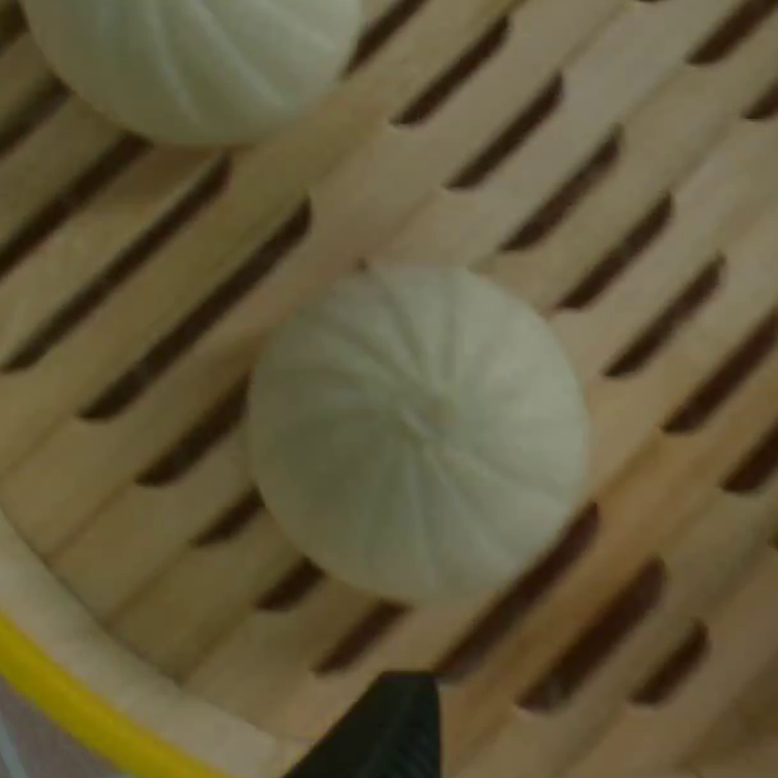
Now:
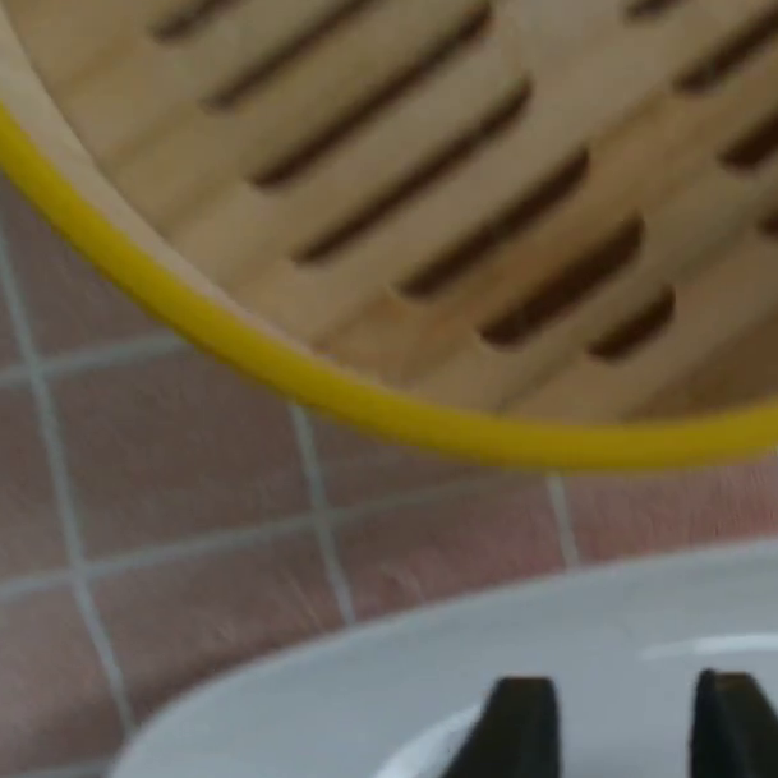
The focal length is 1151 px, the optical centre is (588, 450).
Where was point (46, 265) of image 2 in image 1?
[44, 710]
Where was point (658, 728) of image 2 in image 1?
out of view
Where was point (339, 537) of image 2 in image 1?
out of view
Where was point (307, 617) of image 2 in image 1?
out of view
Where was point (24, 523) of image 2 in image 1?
out of view
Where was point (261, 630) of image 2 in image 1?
out of view
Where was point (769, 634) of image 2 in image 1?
out of view
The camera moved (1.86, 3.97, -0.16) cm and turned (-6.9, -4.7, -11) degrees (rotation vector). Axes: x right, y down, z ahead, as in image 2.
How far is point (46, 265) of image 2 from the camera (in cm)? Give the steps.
In image 1: (44, 710)
Lens distortion: small
With the camera's turn undone = (44, 710) rotated by (6.9, 4.7, 11) degrees = (137, 468)
Shift in y = 468 - 265 = 203 px
Pixels from centre = 468 - 450 = 18 px
Depth = (focal length × move down - pixels from centre × move ahead) / shift = (1151 × 3.97 - 18 × (-0.16)) / 203 = (4569.47 - (-2.88)) / 203 = 4572.35 / 203 = 22.5 cm
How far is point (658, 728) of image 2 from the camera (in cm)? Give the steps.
In image 1: out of view, so can't triangulate
Estimated depth ≈ 22.6 cm
